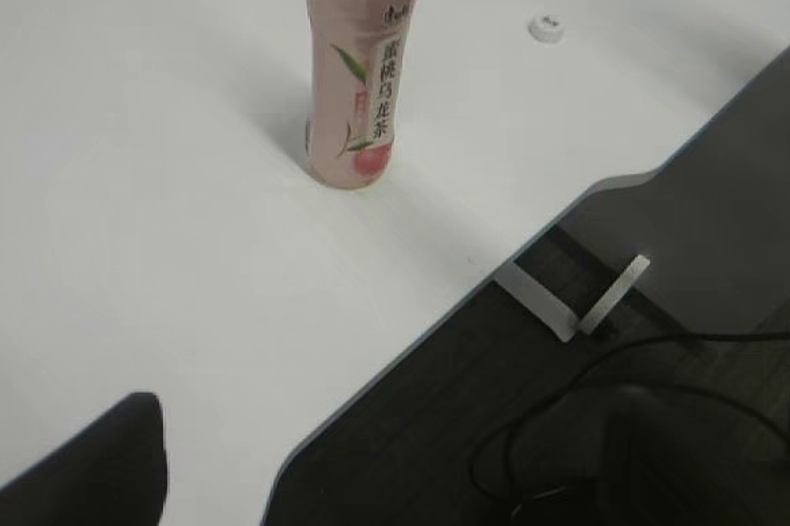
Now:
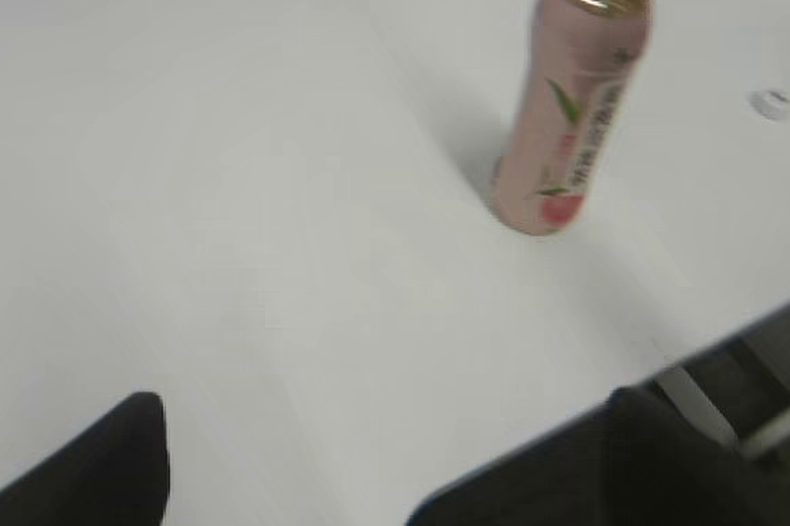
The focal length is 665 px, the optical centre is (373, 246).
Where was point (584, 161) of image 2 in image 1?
[381, 113]
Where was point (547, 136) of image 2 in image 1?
[343, 97]
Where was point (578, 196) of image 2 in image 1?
[384, 145]
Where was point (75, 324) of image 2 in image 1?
out of view
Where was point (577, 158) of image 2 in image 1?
[374, 112]
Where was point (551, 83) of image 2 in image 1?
[336, 48]
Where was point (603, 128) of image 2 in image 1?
[390, 81]
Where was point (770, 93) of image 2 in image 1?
[542, 18]
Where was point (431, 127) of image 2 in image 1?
[237, 98]
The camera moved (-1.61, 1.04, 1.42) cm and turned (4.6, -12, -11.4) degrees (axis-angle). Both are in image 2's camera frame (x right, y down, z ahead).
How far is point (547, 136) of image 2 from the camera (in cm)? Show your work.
Same point in image 1: (343, 97)
Lens distortion: small
Without the rotation = (343, 97) rotated by (-4.6, 12, 11.4) degrees = (507, 161)
Disparity in x = 507 − 547 = -40 px
Pixels from centre = 507 − 373 = 134 px
Depth = (focal length × move right − pixels from centre × move ahead) ÷ disparity = (665 × (-1.61) − 134 × 1.42) ÷ (-40) = (-1070.65 − 190.28) ÷ (-40) = -1260.93 ÷ (-40) = 31.5 cm
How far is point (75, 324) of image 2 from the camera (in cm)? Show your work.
Same point in image 1: out of view, so can't triangulate
Depth ≈ 33.0 cm
